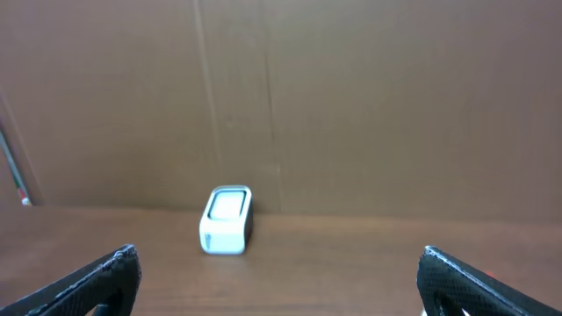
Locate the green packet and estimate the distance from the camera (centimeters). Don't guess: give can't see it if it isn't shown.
can't see it
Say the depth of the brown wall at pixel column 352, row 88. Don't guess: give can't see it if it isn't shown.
roughly 57 centimetres
